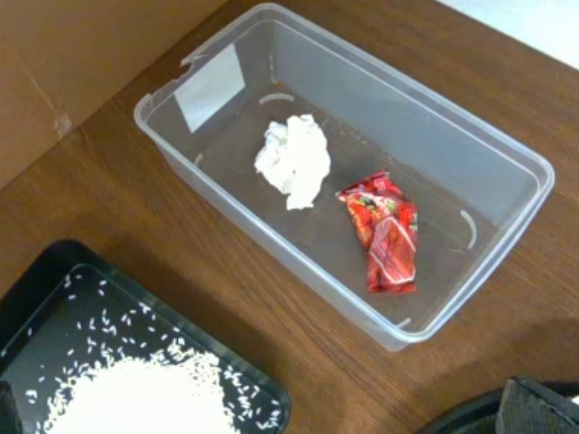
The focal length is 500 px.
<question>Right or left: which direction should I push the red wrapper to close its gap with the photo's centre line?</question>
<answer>Left</answer>
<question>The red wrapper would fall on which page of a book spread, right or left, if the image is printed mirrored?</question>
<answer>Left</answer>
